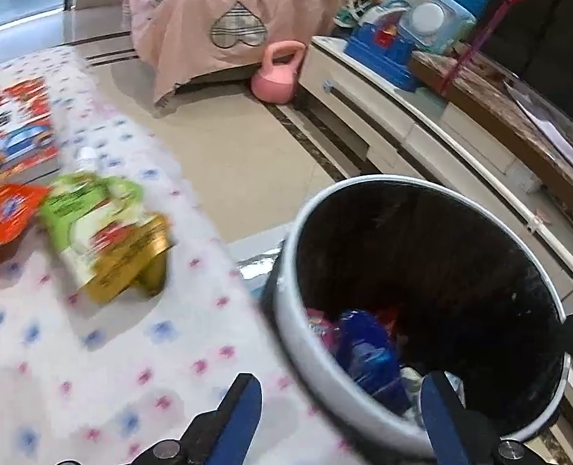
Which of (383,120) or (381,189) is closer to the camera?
(381,189)

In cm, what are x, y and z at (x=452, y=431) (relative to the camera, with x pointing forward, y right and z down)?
(7.6, 4.2, 5.0)

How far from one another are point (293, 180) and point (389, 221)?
0.81m

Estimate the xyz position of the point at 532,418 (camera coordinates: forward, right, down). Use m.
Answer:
(0.150, 0.135, 0.100)

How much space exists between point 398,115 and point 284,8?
631mm

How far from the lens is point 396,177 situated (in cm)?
26.3

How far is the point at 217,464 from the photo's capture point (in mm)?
75

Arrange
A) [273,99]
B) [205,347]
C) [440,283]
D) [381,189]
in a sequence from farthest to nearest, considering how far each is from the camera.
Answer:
[273,99] → [440,283] → [381,189] → [205,347]

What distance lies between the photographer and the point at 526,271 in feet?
0.77

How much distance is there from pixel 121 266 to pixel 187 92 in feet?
4.50

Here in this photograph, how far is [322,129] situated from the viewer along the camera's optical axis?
133.4 centimetres

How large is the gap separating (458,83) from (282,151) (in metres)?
0.59

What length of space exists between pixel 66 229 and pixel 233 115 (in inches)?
46.61

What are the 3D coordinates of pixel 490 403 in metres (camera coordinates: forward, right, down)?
(0.214, 0.146, 0.122)

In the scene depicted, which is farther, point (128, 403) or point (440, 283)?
point (440, 283)

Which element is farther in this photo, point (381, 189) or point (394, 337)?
point (394, 337)

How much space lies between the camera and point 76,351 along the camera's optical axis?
0.16 m

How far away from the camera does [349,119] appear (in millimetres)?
1133

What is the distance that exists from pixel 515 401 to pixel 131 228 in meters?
0.26

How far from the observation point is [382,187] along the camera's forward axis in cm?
26.3

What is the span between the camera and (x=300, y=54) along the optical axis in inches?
51.53

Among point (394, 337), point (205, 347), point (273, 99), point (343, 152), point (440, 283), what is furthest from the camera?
point (273, 99)

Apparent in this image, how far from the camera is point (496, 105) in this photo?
28.89 inches
